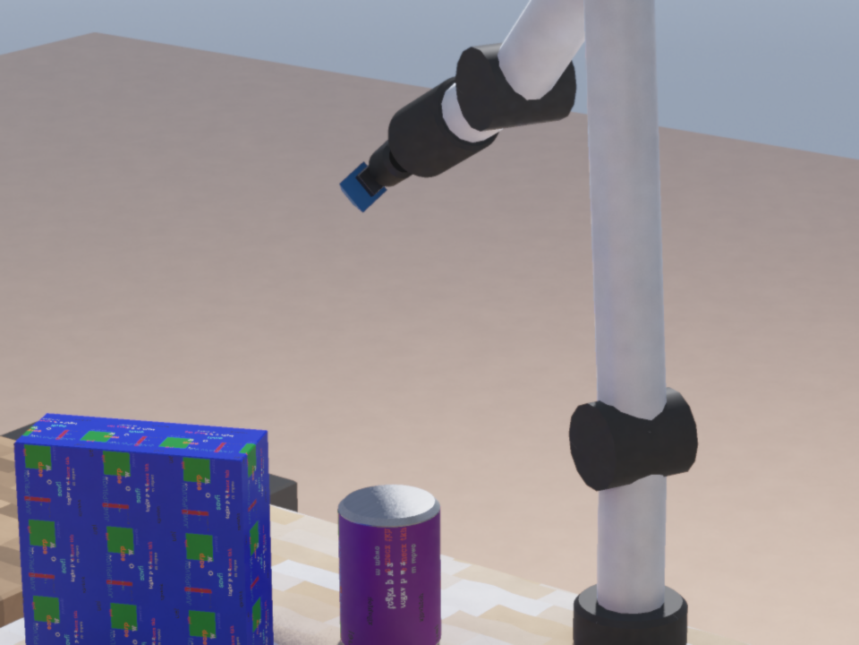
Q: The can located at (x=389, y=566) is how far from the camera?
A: 195 centimeters
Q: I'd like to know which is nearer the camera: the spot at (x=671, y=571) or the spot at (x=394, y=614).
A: the spot at (x=394, y=614)
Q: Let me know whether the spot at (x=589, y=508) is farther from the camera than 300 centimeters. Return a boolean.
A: true
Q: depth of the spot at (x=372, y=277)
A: 570 centimeters
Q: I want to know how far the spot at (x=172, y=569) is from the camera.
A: 183 centimeters
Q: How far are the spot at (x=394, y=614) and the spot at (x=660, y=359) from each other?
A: 26 centimeters
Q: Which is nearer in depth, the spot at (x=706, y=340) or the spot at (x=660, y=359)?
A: the spot at (x=660, y=359)
